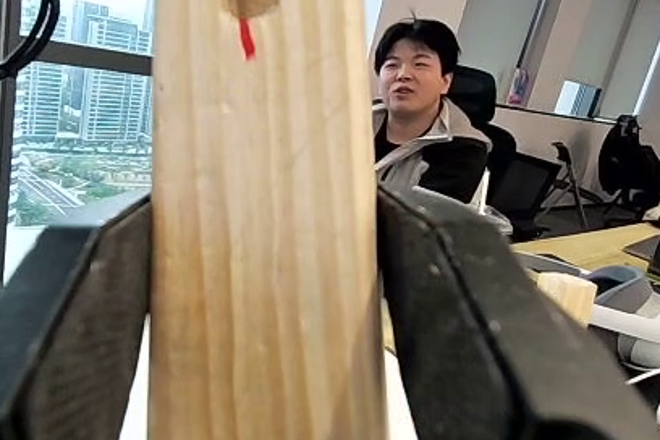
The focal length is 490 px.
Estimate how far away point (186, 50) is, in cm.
9.2
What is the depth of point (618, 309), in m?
0.633
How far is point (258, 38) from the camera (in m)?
0.090
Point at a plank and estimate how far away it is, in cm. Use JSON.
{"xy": [266, 353], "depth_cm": 8.2}
